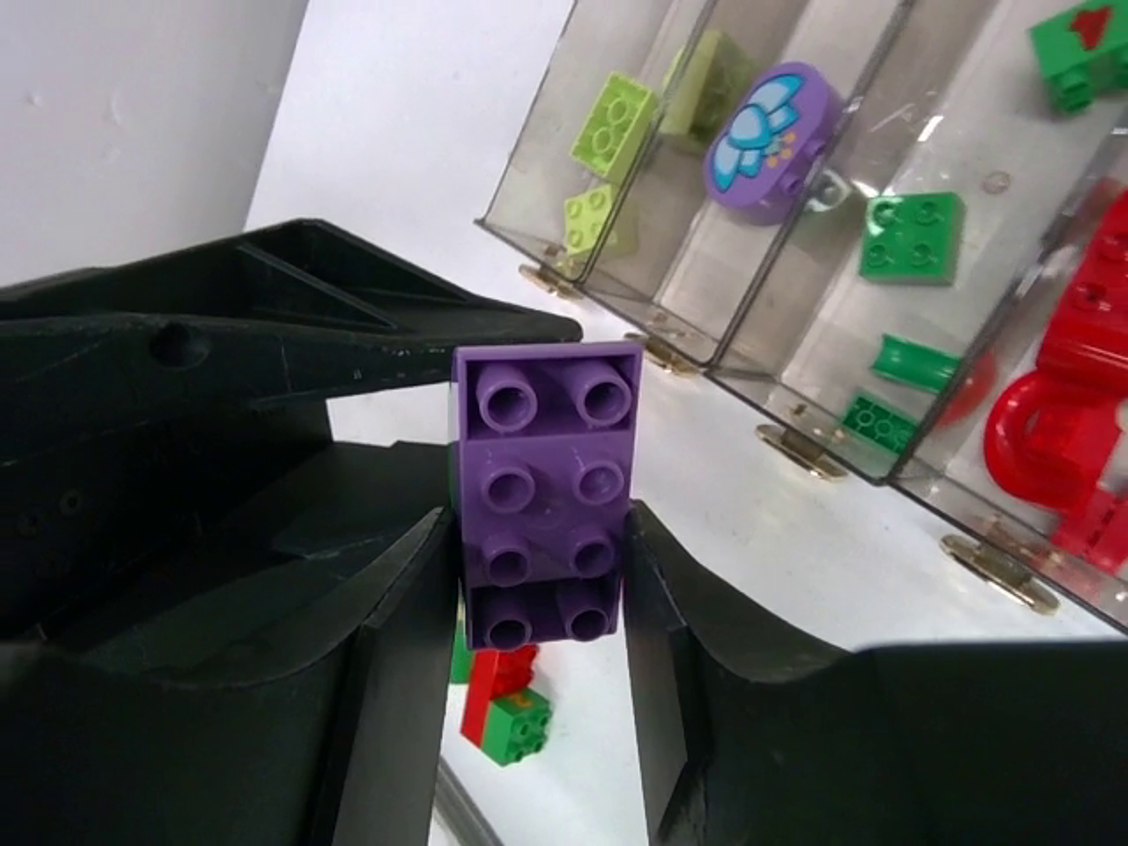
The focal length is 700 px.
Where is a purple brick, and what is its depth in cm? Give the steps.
Position in the image: (541, 453)
Edge pixels: (455, 495), (628, 495)
Span in the image = 628 - 455 = 173 px
Physical span ≈ 3.2 cm
Distance = focal length · physical span / span in the image = 700 · 3.2 / 173 = 12.9 cm
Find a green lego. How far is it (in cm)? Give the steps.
Position in the image: (910, 242)
Edge pixels: (910, 282), (913, 194)
Span in the image = √((913 - 910)² + (282 - 194)²) = 88 px
Physical span ≈ 3.4 cm
Distance = focal length · physical span / span in the image = 700 · 3.4 / 88 = 27.0 cm
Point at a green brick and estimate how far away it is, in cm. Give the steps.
Position in the image: (519, 718)
Edge pixels: (487, 721), (546, 734)
Span in the image = √((546 - 487)² + (734 - 721)²) = 60 px
Physical span ≈ 3.5 cm
Distance = focal length · physical span / span in the image = 700 · 3.5 / 60 = 40.8 cm
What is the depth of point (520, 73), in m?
0.436
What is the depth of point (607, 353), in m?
0.119
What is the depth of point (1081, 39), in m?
0.223
